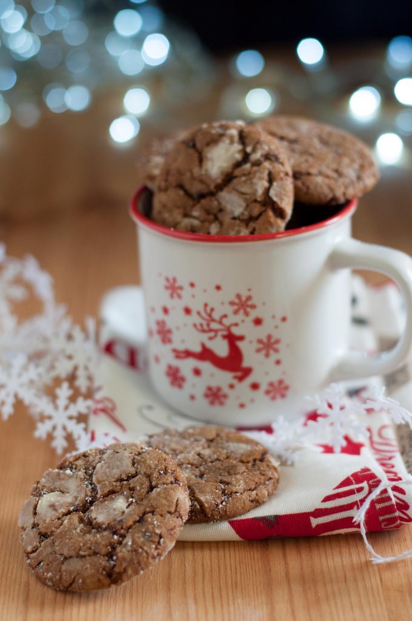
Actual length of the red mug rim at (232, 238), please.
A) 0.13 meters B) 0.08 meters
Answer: B)
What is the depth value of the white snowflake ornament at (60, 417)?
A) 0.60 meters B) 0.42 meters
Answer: B)
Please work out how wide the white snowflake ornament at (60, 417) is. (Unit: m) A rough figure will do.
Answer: 0.03 meters.
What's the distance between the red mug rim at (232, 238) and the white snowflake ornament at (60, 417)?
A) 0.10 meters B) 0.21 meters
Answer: A)
